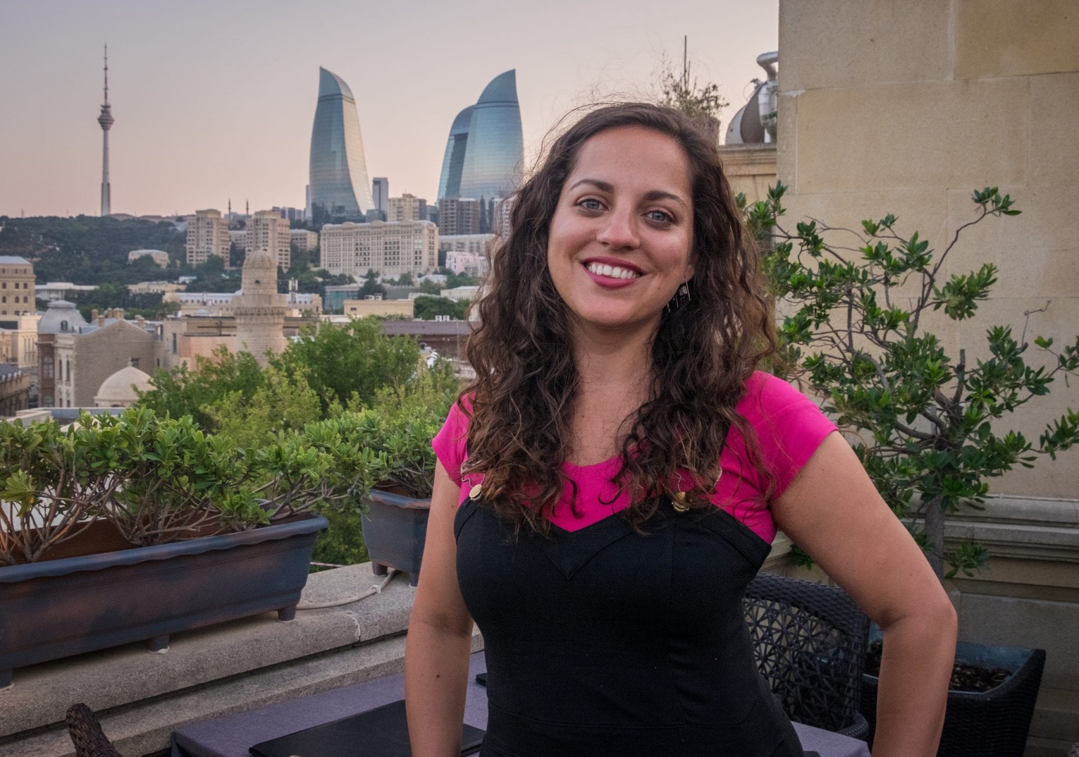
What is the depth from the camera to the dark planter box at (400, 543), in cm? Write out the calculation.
Opposite edges: (392, 492), (378, 575)
True size across the view ≈ 18.7 cm
Apparent size = sqrt((392 - 378)^2 + (575 - 492)^2) = 84 px
Focal length ≈ 950 px
Distance from the camera = focal length * true size / apparent size = 950 * 18.7 / 84 = 211.5 cm
